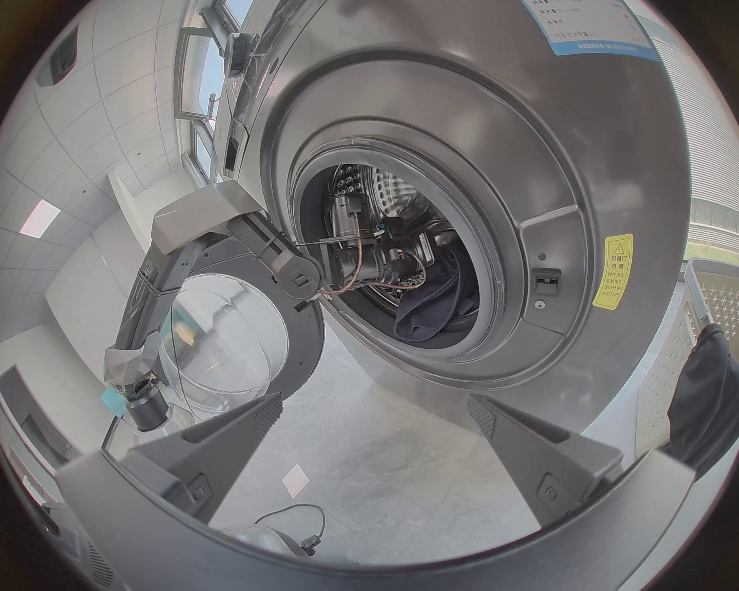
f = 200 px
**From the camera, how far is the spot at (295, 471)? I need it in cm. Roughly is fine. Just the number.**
49

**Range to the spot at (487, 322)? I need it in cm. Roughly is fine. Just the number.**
18

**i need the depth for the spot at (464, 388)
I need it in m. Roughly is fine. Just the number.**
0.28

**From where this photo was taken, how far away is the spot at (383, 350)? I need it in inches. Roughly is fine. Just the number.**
16

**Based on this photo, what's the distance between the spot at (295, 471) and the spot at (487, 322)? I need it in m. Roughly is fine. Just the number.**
0.72

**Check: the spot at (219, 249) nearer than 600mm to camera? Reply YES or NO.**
YES.

